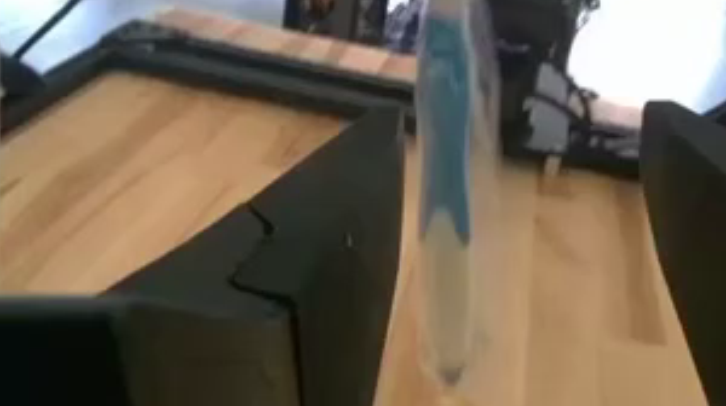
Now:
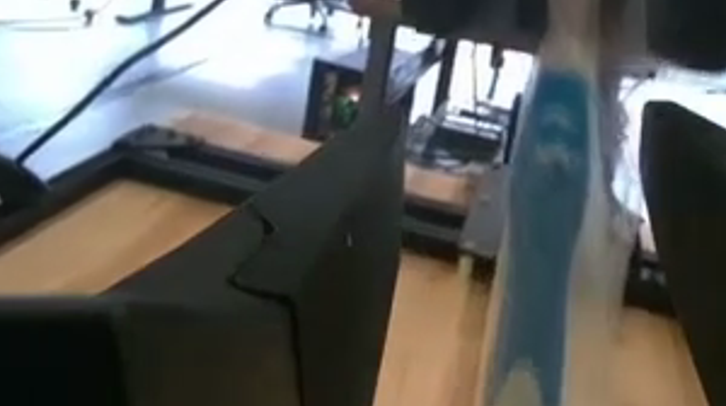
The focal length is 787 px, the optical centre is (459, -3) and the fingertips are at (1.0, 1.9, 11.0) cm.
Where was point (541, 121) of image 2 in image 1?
[431, 46]
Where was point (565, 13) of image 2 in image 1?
out of view
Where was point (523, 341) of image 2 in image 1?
[438, 194]
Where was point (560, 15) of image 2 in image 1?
out of view
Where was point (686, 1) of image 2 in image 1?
out of view
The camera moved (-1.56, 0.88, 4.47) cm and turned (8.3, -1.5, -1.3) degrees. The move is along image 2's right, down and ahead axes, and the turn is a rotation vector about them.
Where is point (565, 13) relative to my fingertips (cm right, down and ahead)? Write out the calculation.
Match in image 1: out of view, so can't triangulate
Depth by eye ≈ 10.1 cm
Right of the camera = (x - centre x) * depth / focal length = (565 - 459) * 10.1 / 787 = 1.4 cm
Down from the camera = (y - centre y) * depth / focal length = (13 - (-3)) * 10.1 / 787 = 0.2 cm
From the fingertips = (right, down, depth) - fingertips = (1.4, 0.2, 10.1) - (1.0, 1.9, 11.0) = (0.4, -1.7, -0.9) cm
If I closed now, would that point be between the fingertips? no
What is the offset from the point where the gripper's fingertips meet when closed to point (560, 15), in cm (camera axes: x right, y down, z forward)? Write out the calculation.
Match in image 1: out of view, so can't triangulate
Depth by eye ≈ 10.1 cm
Right of the camera = (x - centre x) * depth / focal length = (560 - 459) * 10.1 / 787 = 1.3 cm
Down from the camera = (y - centre y) * depth / focal length = (15 - (-3)) * 10.1 / 787 = 0.2 cm
From the fingertips = (right, down, depth) - fingertips = (1.3, 0.2, 10.1) - (1.0, 1.9, 11.0) = (0.3, -1.7, -0.9) cm
If I closed now, would that point be between the fingertips? no
